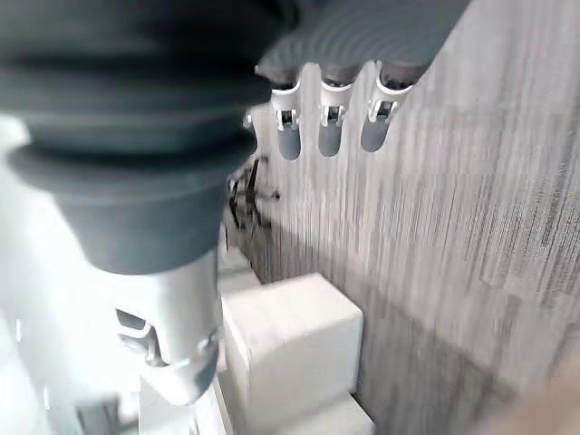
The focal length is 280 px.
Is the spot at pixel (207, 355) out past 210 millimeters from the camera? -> No.
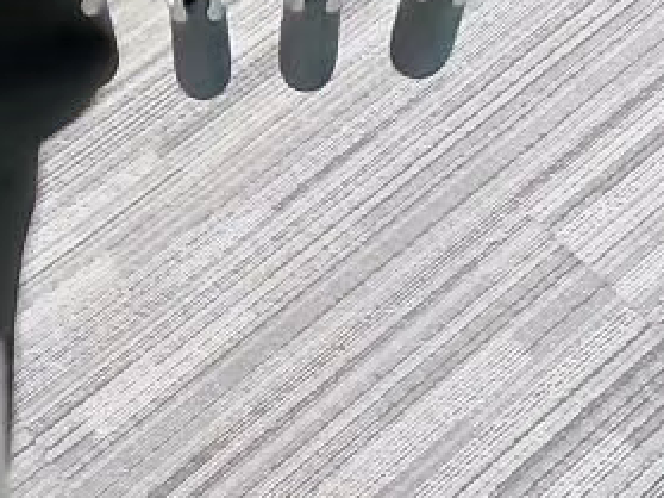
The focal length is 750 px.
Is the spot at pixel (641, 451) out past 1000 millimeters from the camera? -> No.
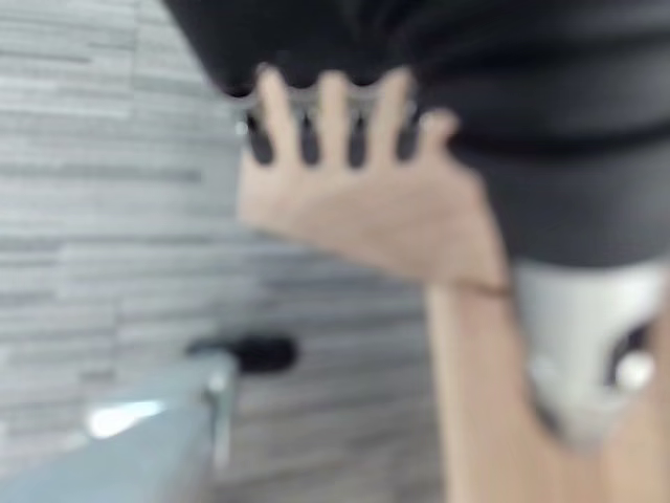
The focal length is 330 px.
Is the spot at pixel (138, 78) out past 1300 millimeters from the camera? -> No.
